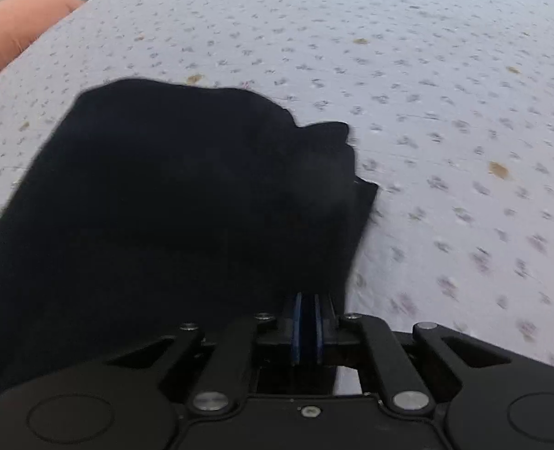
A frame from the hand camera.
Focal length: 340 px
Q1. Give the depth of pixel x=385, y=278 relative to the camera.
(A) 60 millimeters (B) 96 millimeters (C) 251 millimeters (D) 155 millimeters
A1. (C)

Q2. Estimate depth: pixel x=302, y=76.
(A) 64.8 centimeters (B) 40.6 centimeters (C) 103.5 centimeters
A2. (B)

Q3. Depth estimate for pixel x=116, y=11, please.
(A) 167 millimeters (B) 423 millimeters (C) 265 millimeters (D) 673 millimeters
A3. (D)

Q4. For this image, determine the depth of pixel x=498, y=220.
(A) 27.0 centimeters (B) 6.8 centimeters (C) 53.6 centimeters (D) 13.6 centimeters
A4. (A)

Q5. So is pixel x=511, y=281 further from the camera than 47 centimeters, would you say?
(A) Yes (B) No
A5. (B)

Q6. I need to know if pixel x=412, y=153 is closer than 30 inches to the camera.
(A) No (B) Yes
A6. (B)

